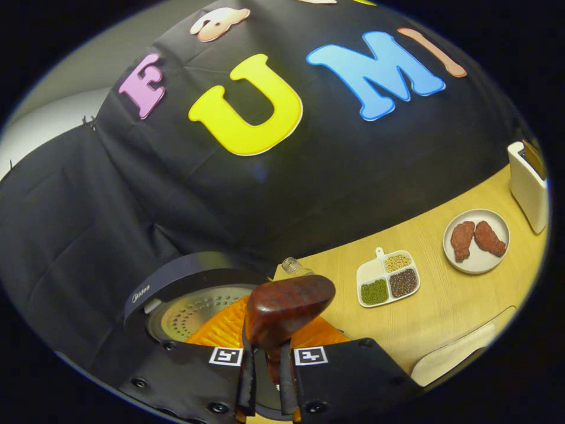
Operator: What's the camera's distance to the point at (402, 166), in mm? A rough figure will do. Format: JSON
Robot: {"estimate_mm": 459}
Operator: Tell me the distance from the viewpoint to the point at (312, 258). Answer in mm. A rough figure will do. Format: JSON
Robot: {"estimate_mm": 694}
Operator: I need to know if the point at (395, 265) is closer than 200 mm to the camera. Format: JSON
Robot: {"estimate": false}
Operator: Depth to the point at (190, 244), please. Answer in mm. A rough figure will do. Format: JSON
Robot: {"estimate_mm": 856}
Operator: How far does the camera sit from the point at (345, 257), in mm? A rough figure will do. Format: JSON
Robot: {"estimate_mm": 590}
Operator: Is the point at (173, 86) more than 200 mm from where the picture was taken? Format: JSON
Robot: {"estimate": true}
